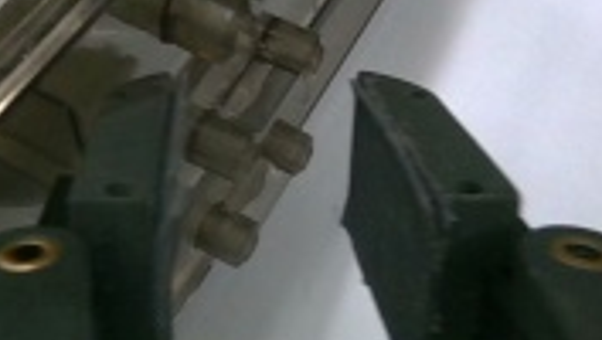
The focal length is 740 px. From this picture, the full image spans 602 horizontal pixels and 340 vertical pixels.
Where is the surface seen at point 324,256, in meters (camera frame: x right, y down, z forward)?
(0.005, 0.020, 0.180)

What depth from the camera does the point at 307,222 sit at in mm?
183

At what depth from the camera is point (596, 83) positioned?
0.697 ft

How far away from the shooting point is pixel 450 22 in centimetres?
21.9

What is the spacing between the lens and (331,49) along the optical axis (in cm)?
19.2

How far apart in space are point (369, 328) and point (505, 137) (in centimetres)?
6.4

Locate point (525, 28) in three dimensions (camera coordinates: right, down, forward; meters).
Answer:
(0.064, -0.041, 0.220)

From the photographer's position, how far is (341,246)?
0.181m

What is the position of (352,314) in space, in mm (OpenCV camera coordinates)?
(11, 32, 174)

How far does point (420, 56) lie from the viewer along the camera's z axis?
0.211 meters

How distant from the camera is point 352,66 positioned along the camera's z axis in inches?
8.17

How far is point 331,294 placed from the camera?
0.575 feet

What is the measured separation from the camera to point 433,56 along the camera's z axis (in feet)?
0.695

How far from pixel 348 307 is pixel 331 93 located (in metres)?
0.059
